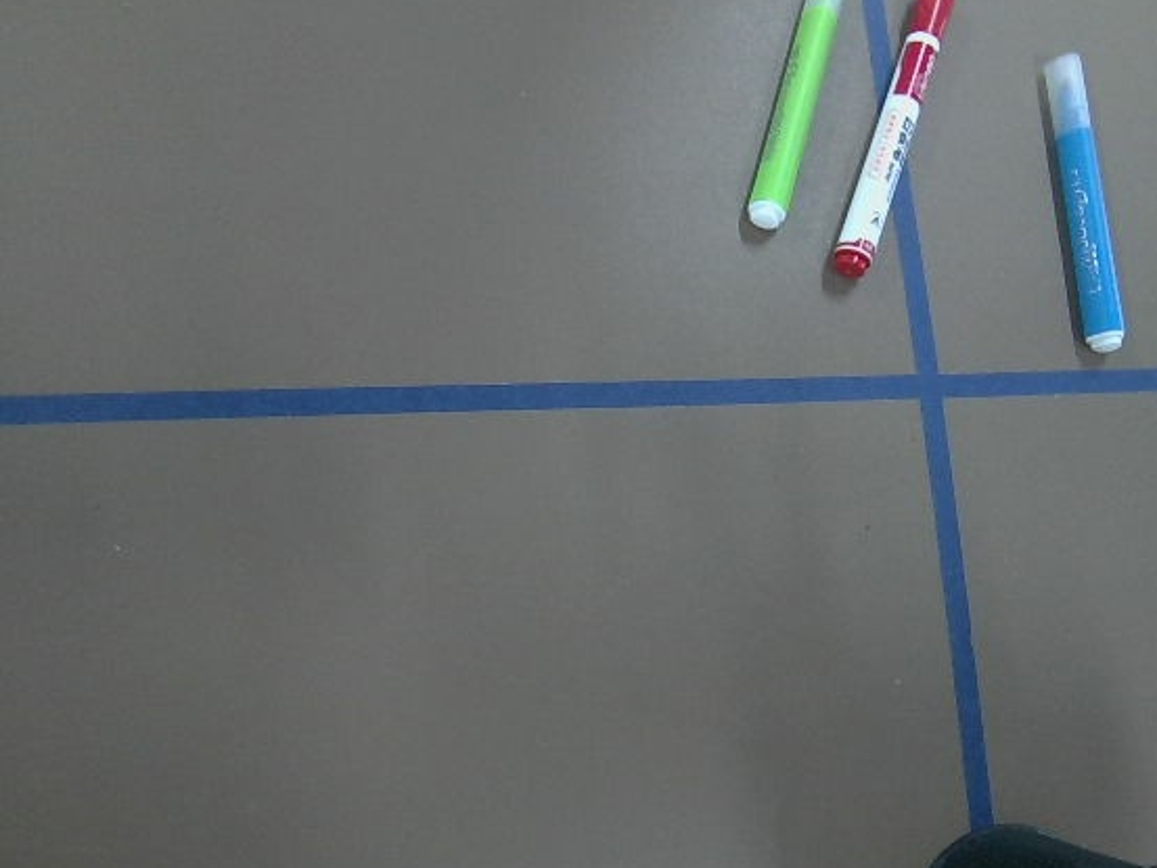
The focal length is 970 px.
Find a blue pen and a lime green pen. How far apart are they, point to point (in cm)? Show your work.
Blue pen: at (1076, 145), depth ~ 41.9 cm
Lime green pen: at (806, 65), depth ~ 39.8 cm
Difference in the image plane ~ 12.2 cm
Depth difference = 41.9 - 39.8 = 2.1 cm
Straight-line distance = sqrt(difference in the image plane**2 + depth difference**2) = sqrt(12.2**2 + 2.1**2) = 12.4 cm
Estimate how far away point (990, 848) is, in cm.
35.3
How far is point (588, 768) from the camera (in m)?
0.344
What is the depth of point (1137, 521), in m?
0.406
